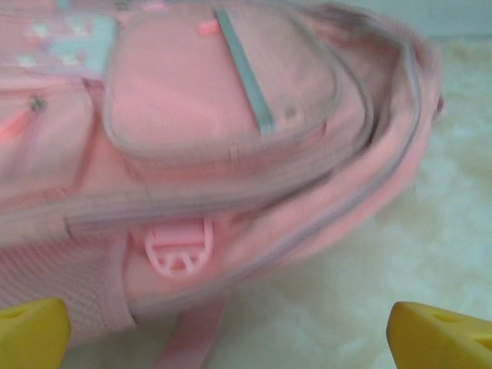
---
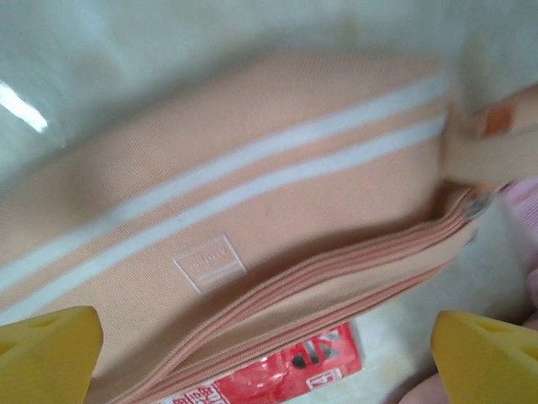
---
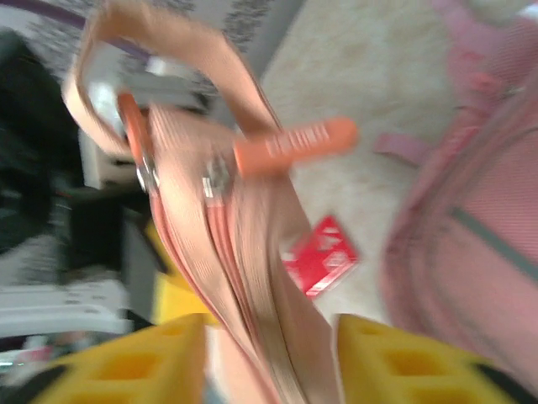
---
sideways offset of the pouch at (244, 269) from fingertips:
Left: 9 millimetres
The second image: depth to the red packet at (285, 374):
203 millimetres
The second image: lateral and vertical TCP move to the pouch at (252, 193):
Left: 5 millimetres / up: 22 millimetres
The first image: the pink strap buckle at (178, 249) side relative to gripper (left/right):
Left
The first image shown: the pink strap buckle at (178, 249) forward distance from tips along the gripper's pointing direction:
57 millimetres
